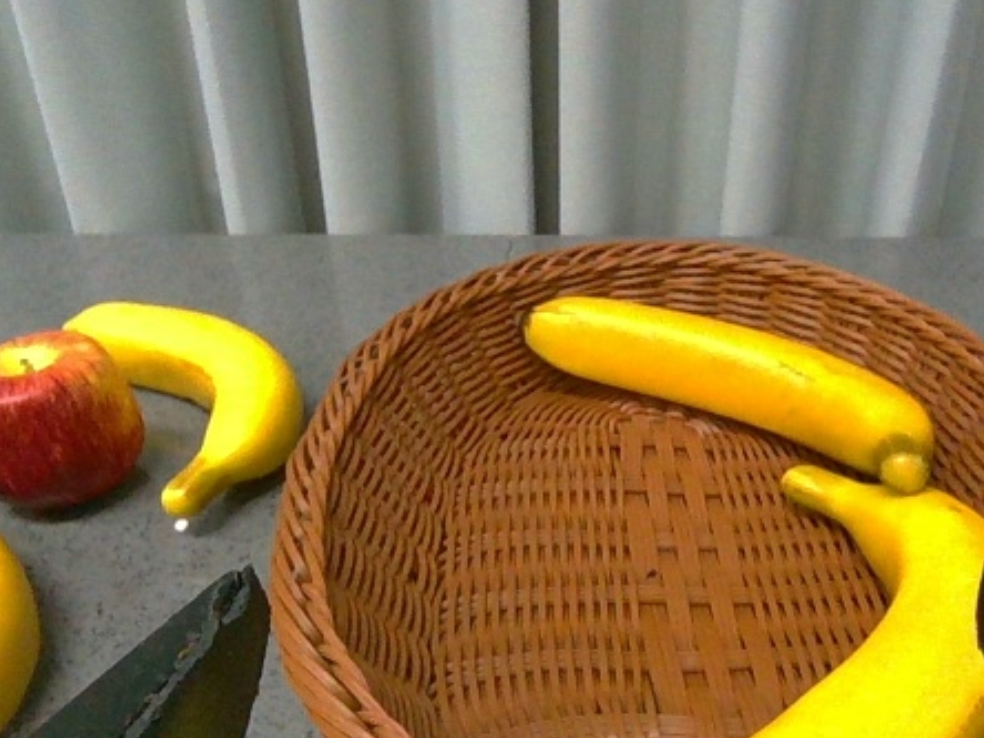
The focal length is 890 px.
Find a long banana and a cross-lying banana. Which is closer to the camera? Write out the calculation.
Long banana: pixel (856, 710), depth ≈ 22.4 cm
Cross-lying banana: pixel (723, 380), depth ≈ 38.4 cm
Compare the depths: 22.4 < 38.4
Closer: long banana
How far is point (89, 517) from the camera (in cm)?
36.9
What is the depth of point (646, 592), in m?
0.312
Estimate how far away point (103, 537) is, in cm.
35.8
